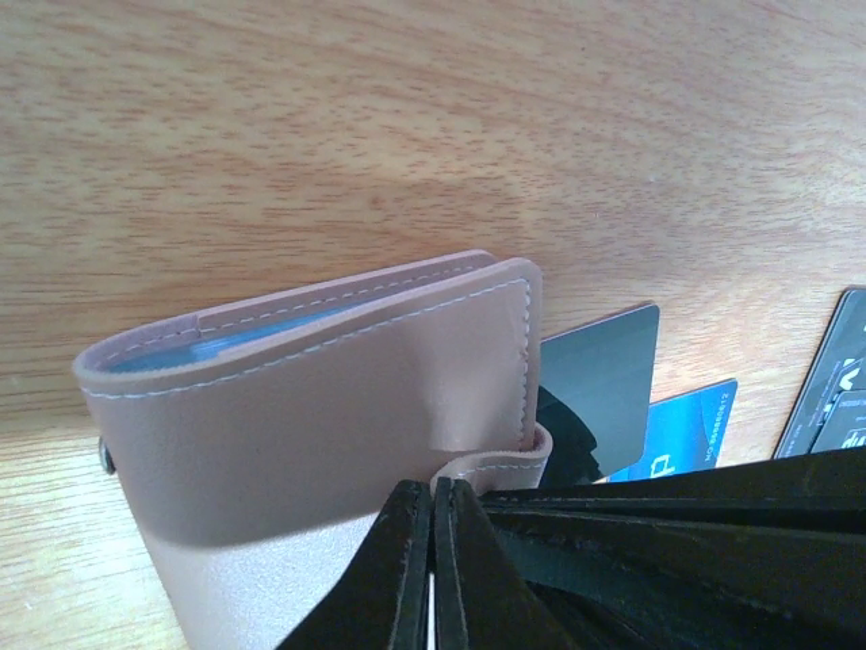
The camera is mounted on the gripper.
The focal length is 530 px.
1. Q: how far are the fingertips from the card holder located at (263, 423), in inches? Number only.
1.4
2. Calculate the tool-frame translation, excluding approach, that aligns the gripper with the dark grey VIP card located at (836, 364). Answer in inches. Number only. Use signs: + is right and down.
6.2, 1.3
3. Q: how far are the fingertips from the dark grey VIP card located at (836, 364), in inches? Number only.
7.6
